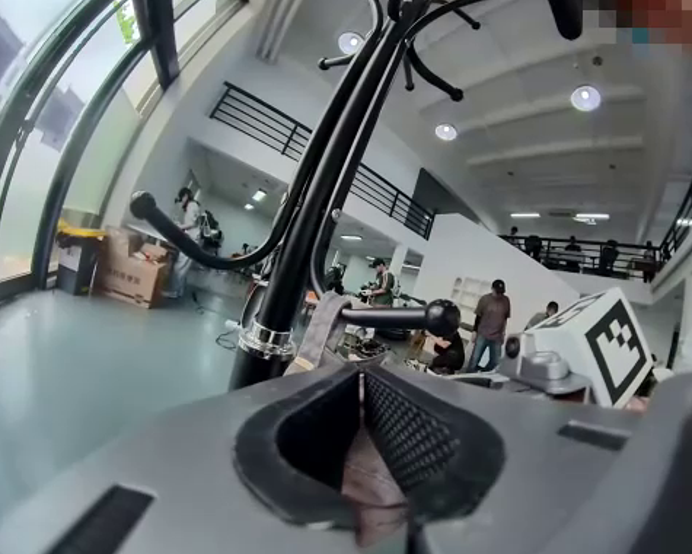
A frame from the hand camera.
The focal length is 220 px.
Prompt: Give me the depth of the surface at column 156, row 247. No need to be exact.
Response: 2.2 metres

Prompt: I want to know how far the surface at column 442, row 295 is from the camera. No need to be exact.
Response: 5.1 metres

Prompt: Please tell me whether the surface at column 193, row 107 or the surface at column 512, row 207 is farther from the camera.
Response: the surface at column 512, row 207

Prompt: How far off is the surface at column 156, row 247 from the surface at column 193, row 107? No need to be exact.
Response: 2.1 metres

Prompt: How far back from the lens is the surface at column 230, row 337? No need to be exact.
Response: 2.3 metres

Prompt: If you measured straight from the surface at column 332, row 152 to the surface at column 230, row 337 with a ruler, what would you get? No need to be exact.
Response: 2.6 metres

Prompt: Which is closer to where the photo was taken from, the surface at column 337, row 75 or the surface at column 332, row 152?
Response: the surface at column 332, row 152

